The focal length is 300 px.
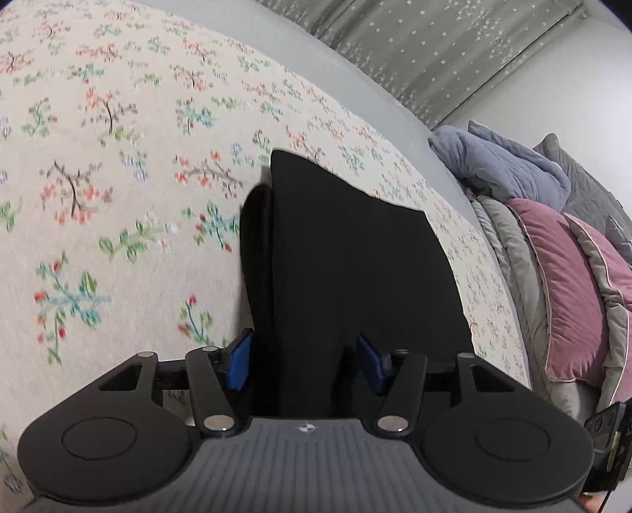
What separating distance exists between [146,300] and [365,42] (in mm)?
2199

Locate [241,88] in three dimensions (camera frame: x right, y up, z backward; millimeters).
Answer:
(-72, 200, -277)

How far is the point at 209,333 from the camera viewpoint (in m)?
0.140

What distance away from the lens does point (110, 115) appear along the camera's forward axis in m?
0.158

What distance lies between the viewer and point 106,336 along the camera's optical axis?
0.348ft

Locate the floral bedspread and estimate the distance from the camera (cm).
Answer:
(118, 197), 14.0 cm

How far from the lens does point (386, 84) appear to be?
1790 millimetres

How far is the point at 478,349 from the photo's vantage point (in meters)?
0.315

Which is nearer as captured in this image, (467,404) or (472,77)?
(467,404)

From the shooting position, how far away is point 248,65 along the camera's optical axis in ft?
1.048

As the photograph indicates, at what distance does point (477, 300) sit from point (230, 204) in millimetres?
379

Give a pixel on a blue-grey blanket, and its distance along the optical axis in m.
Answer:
(509,169), 0.784 m

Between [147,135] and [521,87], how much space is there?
266.4 cm

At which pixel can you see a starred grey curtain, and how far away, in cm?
[434, 47], 153.6 cm

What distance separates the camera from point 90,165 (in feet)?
0.442

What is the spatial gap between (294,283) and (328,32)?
2089 millimetres

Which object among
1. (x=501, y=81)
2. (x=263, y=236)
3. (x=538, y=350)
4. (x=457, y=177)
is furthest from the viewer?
(x=501, y=81)

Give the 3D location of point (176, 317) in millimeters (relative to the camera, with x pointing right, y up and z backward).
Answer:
(-63, -23, -132)

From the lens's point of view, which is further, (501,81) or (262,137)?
(501,81)

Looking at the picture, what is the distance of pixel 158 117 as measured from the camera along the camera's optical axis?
0.185 metres
